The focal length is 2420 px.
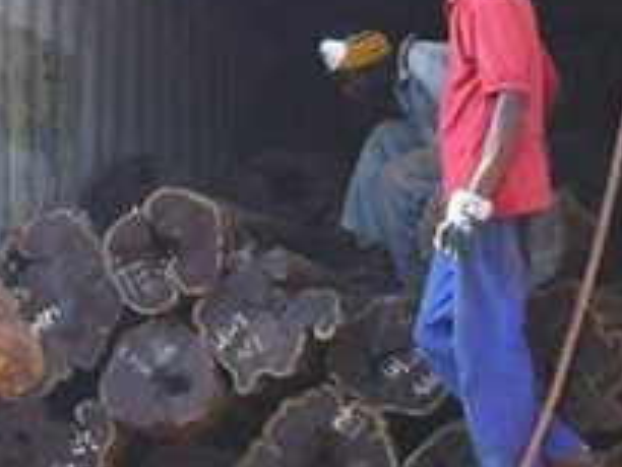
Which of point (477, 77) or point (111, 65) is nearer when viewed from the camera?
point (477, 77)

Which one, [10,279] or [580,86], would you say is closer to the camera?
[10,279]

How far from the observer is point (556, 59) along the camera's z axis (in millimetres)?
10226

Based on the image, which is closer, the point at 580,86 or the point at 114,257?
the point at 114,257

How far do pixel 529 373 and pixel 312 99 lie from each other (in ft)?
13.2

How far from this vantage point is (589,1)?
1056cm

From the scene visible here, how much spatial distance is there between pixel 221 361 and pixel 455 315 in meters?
0.89

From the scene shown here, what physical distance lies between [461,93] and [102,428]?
4.96 ft

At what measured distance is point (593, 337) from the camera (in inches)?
281

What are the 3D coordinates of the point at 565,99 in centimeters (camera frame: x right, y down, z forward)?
(103, -54, 981)

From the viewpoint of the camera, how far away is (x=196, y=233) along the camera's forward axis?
7.38 meters

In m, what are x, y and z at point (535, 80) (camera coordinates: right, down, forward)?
(0.63, -0.43, 6.86)

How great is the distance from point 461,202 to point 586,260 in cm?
91

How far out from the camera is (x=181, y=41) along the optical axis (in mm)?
9804

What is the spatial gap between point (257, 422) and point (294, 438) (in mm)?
241

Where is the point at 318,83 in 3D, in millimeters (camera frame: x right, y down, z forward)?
(33, -656, 10637)

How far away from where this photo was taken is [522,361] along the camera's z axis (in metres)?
6.71

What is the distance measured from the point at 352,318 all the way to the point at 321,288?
18 centimetres

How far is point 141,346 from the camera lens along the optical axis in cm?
734

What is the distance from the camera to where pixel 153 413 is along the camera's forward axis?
7.27 meters

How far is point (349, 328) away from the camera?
7.29m
